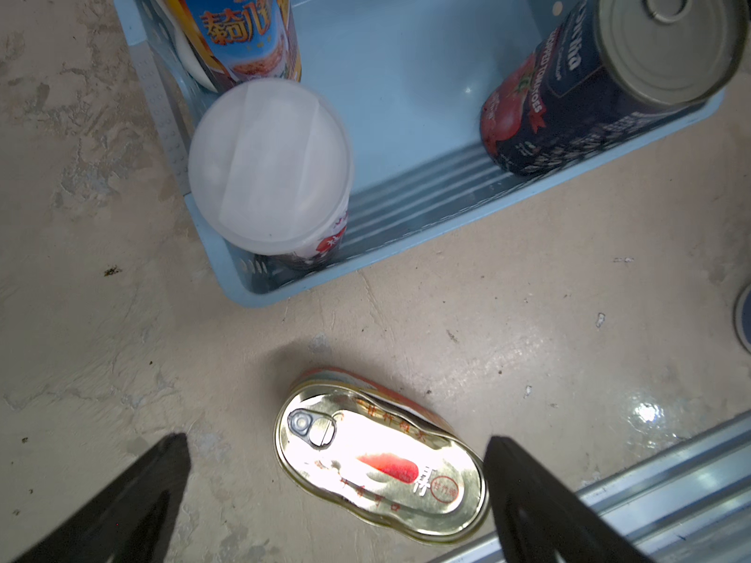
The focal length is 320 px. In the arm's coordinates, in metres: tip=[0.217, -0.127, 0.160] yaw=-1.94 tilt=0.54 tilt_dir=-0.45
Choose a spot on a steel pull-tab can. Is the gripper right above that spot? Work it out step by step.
Steel pull-tab can: at (371, 452)
Spot straight below the gripper: (332, 357)
Gap right in the image ≈ 0.025 m
Gap up in the image ≈ -0.049 m
Image right, in the arm's axes = (cos(yaw), sin(yaw)) = (cos(-1.94), sin(-1.94)) = (-0.361, -0.933)
Image up, in the arm's axes = (-sin(yaw), cos(yaw)) = (0.933, -0.361)
Move = gap right × image right + gap up × image up = 0.025 × (-0.361, -0.933) + (-0.049) × (0.933, -0.361) = (-0.055, -0.006) m
New position = tip + move = (0.217, -0.127) + (-0.055, -0.006) = (0.162, -0.133) m
Length of the move = √((-0.055)² + (-0.006)²) = 0.055 m
Lined up (within 0.02 m)? 0.055 ≥ 0.02, so no
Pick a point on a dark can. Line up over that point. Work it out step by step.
Dark can: at (632, 61)
Spot straight below the gripper: (332, 357)
Gap right in the image ≈ 0.131 m
Gap up in the image ≈ 0.141 m
Image right, in the arm's axes = (cos(yaw), sin(yaw)) = (cos(-1.94), sin(-1.94)) = (-0.361, -0.933)
Image up, in the arm's axes = (-sin(yaw), cos(yaw)) = (0.933, -0.361)
Move = gap right × image right + gap up × image up = 0.131 × (-0.361, -0.933) + 0.141 × (0.933, -0.361) = (0.084, -0.173) m
New position = tip + move = (0.217, -0.127) + (0.084, -0.173) = (0.301, -0.300) m
Length of the move = √(0.084² + (-0.173)²) = 0.192 m
Already lined up (within 0.02 m)? 0.192 ≥ 0.02, so no
